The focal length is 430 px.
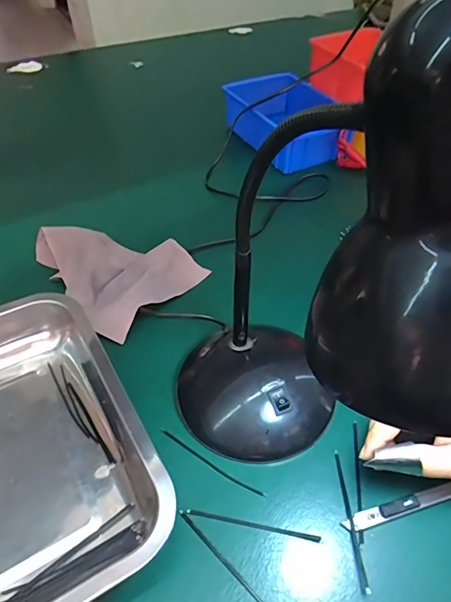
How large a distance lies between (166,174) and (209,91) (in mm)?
266

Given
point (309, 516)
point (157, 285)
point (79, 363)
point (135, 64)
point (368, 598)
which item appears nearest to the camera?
point (368, 598)

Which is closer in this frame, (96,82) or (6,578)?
(6,578)

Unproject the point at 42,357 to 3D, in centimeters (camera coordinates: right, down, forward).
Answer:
(-17.5, 5.5, 41.2)

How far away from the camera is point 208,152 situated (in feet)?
3.352

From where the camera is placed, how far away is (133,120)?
103.9 cm

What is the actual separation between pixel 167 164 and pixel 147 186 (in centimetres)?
9.6

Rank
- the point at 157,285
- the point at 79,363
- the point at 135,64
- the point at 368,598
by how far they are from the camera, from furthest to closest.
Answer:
the point at 135,64 > the point at 157,285 > the point at 79,363 > the point at 368,598

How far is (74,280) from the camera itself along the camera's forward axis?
0.467 metres

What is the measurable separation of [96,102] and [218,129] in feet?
0.997

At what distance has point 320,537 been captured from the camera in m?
0.291

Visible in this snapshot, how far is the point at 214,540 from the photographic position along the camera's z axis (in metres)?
0.294

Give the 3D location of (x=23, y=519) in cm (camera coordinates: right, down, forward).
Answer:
(-14.5, 15.7, 30.6)

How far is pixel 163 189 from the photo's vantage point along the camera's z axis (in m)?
1.158

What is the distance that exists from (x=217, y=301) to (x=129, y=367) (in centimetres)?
12.3

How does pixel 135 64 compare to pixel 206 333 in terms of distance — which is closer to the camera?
pixel 206 333

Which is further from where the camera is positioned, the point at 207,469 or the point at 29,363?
the point at 29,363

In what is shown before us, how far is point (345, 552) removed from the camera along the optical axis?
283mm

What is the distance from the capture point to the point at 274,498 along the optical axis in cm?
31.3

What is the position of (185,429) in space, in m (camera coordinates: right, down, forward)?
(-0.033, 0.107, 0.353)

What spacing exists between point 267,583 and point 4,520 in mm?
190

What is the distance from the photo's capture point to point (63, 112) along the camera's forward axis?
3.448 feet

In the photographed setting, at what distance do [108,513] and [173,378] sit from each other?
0.398 feet
